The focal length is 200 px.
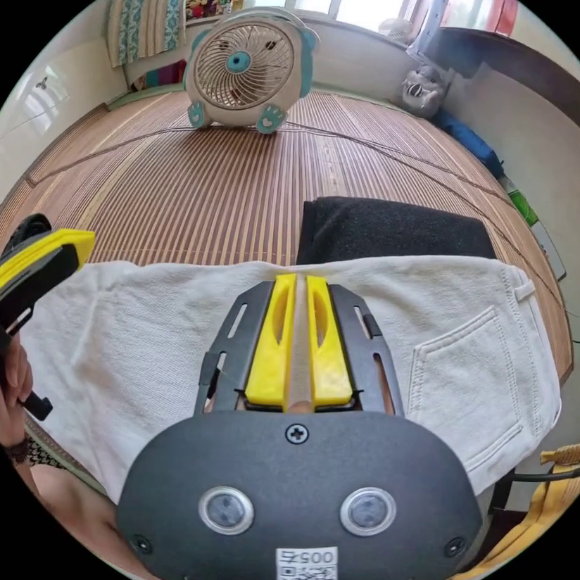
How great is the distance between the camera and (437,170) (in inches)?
15.22

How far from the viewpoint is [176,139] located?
1.066ft

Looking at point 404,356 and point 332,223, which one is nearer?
point 404,356

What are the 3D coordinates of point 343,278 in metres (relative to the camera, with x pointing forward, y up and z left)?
(0.160, 0.010, -0.044)

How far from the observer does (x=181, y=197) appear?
24.9 centimetres

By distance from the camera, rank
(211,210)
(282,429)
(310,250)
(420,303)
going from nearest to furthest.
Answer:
(282,429) → (420,303) → (310,250) → (211,210)

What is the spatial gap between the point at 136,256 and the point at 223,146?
0.893ft

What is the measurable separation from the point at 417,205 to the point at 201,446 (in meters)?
0.31

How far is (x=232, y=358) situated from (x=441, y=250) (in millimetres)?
252

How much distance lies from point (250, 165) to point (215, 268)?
227 mm

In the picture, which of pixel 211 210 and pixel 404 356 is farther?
pixel 211 210

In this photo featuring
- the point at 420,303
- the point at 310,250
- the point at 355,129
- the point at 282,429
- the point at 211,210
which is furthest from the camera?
the point at 355,129

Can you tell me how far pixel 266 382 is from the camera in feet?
0.22

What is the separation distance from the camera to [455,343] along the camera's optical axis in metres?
0.14

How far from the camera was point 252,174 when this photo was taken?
0.934 ft

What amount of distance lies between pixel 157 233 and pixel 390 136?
66.4 cm

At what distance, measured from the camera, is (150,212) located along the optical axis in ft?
0.76

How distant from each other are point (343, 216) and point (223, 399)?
207 millimetres

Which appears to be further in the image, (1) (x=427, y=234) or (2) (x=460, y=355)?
(1) (x=427, y=234)

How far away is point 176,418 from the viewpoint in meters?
0.12

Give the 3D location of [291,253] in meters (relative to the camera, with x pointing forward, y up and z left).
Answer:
(0.224, 0.042, -0.001)

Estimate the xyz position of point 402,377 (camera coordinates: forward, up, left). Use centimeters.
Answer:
(13.3, -7.1, -8.9)

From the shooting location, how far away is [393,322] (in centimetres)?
15.2
